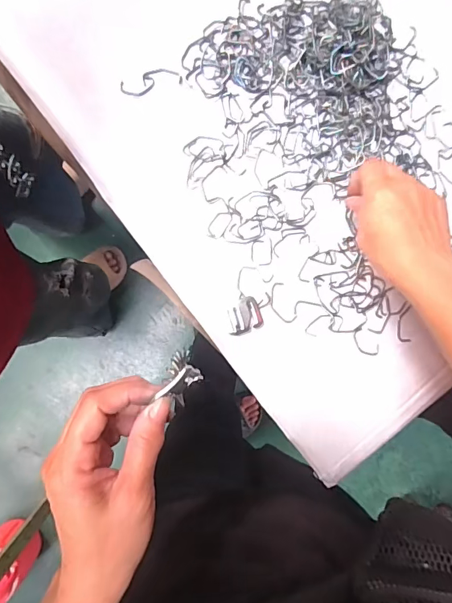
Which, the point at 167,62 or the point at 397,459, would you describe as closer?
the point at 167,62

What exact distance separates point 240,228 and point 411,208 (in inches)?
5.98

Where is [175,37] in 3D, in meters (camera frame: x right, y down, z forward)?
(-0.048, -0.253, 0.415)

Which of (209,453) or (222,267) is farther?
(209,453)

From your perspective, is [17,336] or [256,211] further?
[17,336]

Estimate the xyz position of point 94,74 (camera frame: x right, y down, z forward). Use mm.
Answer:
(-124, -213, 408)

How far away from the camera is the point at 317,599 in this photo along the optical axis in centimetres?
28.2

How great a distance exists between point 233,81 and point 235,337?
0.806ft

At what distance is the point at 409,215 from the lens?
1.081 feet

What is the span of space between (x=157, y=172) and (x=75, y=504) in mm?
292

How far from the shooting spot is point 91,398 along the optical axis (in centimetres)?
24.8

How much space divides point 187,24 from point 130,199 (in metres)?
0.18

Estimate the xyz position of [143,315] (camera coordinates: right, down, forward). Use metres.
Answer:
(-0.227, 0.038, 1.187)

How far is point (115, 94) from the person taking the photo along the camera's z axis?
0.41 meters

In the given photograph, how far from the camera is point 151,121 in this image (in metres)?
0.41

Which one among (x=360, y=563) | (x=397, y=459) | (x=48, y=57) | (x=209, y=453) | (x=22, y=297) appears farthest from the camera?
(x=397, y=459)

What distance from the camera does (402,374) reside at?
0.42 metres

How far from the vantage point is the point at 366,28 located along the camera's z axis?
0.41 metres

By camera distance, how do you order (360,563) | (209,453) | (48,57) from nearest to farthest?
(360,563) → (48,57) → (209,453)

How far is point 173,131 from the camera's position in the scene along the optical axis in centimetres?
41.3

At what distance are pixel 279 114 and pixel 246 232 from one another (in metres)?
0.12

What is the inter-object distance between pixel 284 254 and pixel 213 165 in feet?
0.36

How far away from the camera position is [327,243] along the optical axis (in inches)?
16.58
